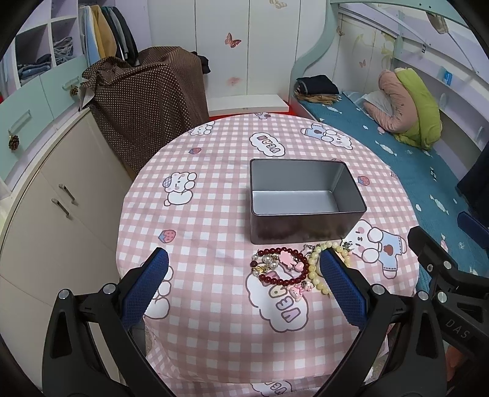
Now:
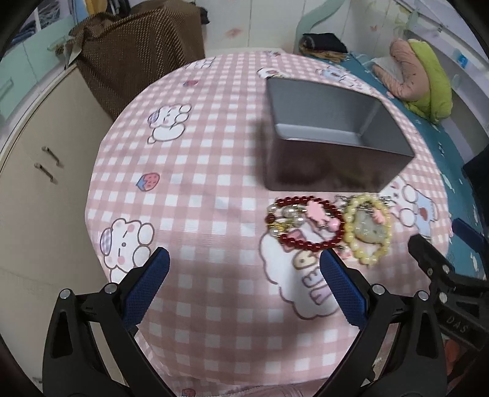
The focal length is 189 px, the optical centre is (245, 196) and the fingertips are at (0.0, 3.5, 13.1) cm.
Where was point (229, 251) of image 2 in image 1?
[225, 285]
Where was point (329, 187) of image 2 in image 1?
[299, 239]
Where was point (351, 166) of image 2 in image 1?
[317, 223]
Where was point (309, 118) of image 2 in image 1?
[286, 185]
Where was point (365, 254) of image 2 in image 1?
[325, 287]
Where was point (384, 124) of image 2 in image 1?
[346, 184]
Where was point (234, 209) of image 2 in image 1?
[229, 258]
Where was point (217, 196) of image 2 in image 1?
[217, 248]
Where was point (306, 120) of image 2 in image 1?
[284, 186]
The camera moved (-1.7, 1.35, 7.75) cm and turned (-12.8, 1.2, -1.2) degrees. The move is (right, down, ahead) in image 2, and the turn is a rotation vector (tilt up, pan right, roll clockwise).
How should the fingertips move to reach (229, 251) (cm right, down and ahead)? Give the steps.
Match in image 1: (225, 285)
Lens distortion: too large to triangulate
Estimated depth ≈ 14.8 cm
Right of the camera = (x - centre x) × depth / focal length = (229 - 245) × 14.8 / 189 = -1.3 cm
Down from the camera = (y - centre y) × depth / focal length = (251 - 196) × 14.8 / 189 = 4.3 cm
Offset = (right, down, depth) - fingertips = (-1.3, 4.3, 14.8) - (0.0, 3.5, 13.1) = (-1.3, 0.8, 1.7) cm
Between the fingers? maybe
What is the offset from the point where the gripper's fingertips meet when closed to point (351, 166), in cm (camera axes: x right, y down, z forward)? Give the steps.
Match in image 1: (317, 223)
Lens distortion: too large to triangulate
Estimated depth ≈ 13.7 cm
Right of the camera ≈ 8.8 cm
Down from the camera ≈ -2.5 cm
Offset = (right, down, depth) - fingertips = (8.8, -2.5, 13.7) - (0.0, 3.5, 13.1) = (8.8, -6.0, 0.6) cm
Between the fingers? no
